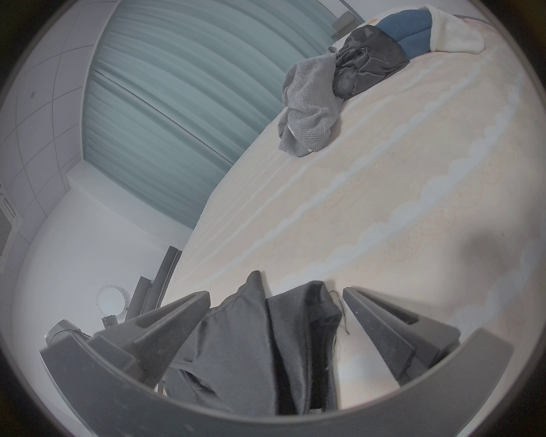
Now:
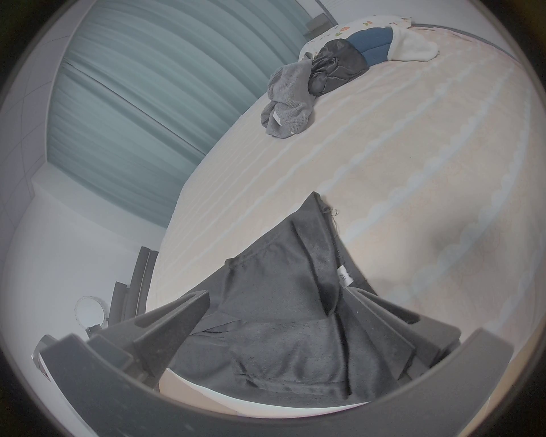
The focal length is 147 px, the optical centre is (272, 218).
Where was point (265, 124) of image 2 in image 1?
[281, 137]
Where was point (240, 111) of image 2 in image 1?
[270, 119]
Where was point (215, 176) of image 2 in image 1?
[233, 191]
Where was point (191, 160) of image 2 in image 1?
[221, 168]
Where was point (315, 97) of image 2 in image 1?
[343, 101]
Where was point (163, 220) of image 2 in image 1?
[192, 223]
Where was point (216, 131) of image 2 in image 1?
[244, 140]
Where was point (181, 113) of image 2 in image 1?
[210, 121]
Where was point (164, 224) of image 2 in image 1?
[194, 226]
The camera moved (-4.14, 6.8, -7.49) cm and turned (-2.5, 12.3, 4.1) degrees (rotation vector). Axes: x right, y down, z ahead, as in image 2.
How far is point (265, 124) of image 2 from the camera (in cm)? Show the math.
Match in image 1: (281, 137)
Lens distortion: too large to triangulate
Estimated depth ≈ 42.0 cm
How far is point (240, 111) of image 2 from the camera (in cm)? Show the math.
Match in image 1: (270, 119)
Lens distortion: too large to triangulate
Estimated depth ≈ 119.0 cm
